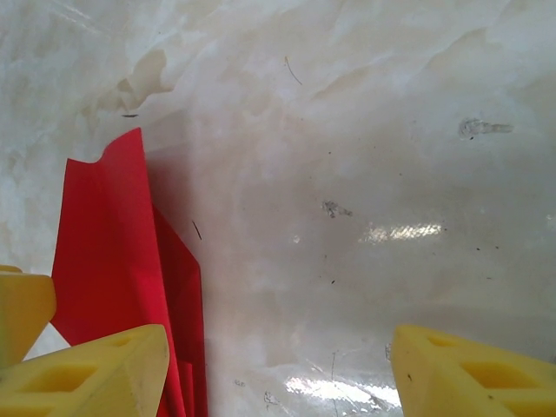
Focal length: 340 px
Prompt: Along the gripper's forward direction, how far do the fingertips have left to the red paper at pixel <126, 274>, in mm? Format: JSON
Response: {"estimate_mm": 66}

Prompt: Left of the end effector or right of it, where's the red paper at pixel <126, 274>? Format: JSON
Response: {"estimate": "left"}

